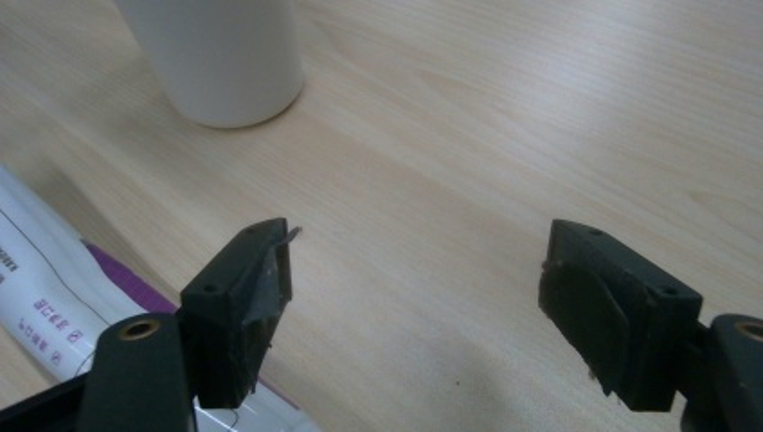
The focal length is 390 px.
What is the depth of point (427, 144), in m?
0.19
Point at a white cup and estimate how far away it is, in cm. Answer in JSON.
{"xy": [218, 44], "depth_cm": 16.0}
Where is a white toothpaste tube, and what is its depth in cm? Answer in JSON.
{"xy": [71, 292], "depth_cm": 11.9}
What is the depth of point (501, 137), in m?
0.20
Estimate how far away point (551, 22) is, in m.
0.25
